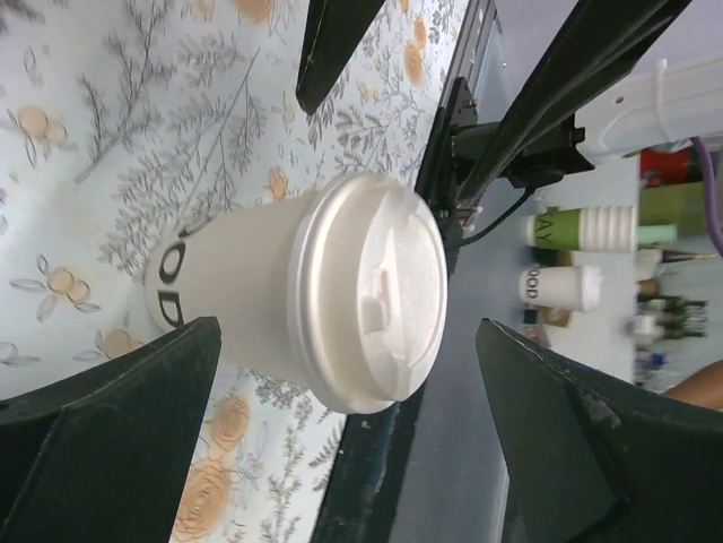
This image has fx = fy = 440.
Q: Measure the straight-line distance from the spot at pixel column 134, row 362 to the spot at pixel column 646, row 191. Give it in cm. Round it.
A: Roughly 308cm in a straight line.
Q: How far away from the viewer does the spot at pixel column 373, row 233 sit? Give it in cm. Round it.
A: 14cm, roughly.
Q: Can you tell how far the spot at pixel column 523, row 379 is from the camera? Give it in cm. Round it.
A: 11cm.
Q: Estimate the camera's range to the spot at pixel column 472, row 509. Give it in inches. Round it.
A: Around 24in.
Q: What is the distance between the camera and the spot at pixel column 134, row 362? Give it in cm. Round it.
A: Estimated at 10cm.
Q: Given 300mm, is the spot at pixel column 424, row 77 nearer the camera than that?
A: No
